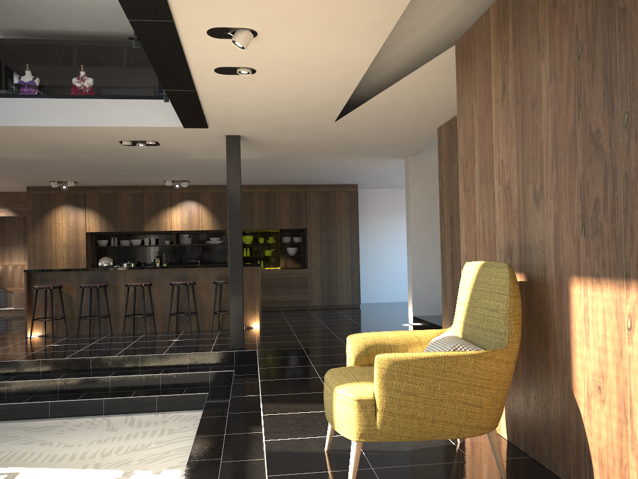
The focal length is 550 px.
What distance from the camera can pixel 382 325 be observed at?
8.92 meters

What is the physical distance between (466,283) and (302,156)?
18.9 ft

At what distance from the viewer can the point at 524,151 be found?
3081 millimetres

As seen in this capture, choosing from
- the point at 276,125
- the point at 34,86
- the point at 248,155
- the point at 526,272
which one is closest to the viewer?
the point at 526,272

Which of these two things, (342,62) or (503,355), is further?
(342,62)

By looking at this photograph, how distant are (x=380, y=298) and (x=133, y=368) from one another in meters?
7.41

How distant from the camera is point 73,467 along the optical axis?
4554 millimetres

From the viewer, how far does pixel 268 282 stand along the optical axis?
11.9 meters

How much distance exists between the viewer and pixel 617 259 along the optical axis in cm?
232

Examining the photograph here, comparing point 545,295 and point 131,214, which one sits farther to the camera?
point 131,214

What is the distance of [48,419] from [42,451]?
1105 millimetres

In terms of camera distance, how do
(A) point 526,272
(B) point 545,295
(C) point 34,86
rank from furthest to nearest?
(C) point 34,86 > (A) point 526,272 > (B) point 545,295

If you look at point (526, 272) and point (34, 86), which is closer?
point (526, 272)

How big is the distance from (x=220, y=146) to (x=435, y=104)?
3.24 metres

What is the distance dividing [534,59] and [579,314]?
1.36 m

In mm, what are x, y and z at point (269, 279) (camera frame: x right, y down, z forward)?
(-1064, 687, 11871)

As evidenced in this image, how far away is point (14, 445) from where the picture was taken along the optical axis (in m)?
5.13

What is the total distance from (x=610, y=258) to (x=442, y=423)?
1.06m

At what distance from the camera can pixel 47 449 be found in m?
5.01

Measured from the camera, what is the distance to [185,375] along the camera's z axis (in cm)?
645

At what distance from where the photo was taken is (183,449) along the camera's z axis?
4906 mm

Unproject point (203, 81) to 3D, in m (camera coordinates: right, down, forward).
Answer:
(-1.01, -1.45, 4.82)

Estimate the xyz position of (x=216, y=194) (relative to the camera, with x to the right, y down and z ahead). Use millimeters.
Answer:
(-2182, -1123, 11763)
